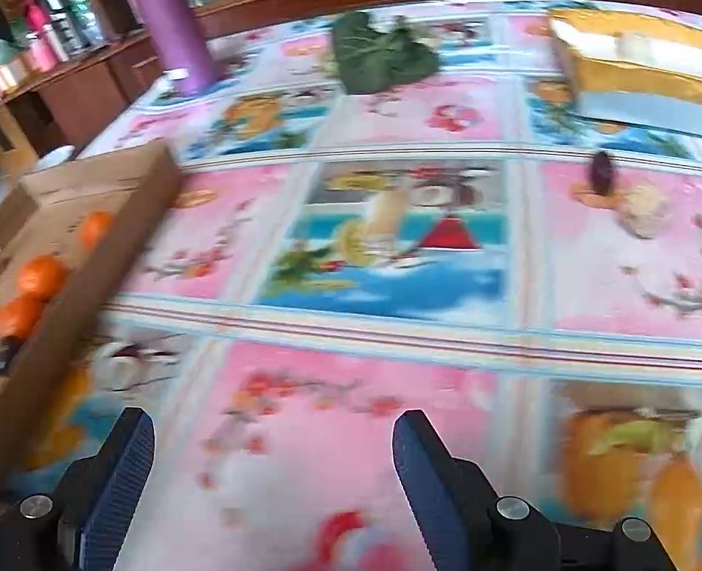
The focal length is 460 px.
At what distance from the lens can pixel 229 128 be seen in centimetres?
39.1

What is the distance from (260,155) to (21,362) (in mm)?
229

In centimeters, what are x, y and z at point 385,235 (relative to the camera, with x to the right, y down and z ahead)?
(1.9, -2.7, 24.6)

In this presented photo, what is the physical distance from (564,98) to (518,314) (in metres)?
0.23

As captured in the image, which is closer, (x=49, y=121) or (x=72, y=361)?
(x=72, y=361)

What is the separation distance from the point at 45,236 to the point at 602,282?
412 mm

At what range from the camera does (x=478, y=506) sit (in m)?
0.08

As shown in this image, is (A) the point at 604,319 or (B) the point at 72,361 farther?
(B) the point at 72,361

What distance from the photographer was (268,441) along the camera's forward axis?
6.82 inches

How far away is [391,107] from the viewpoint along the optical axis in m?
0.35

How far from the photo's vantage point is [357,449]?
16.5 cm

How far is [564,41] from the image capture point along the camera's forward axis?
0.28 m

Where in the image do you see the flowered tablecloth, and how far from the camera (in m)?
(426, 267), 0.223 m

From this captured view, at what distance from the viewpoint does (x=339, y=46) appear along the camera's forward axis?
14.46 inches

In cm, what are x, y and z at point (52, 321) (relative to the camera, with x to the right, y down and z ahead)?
(-15.8, 1.9, 20.5)

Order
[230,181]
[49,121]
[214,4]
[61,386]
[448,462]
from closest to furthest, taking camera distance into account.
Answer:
[448,462] < [61,386] < [230,181] < [214,4] < [49,121]

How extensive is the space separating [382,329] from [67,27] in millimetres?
1904

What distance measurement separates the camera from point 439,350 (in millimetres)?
189
